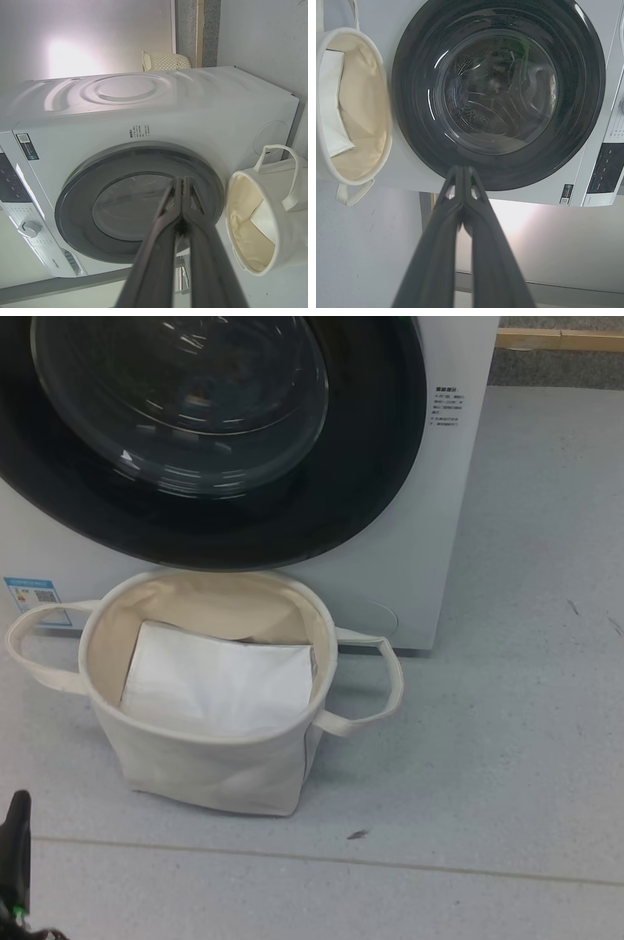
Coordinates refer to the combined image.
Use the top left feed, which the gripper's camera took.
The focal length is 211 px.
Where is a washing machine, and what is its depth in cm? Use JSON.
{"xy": [188, 111], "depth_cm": 50.5}
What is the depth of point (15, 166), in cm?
47.2
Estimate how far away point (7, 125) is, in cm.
43.8
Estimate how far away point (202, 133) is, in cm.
53.7
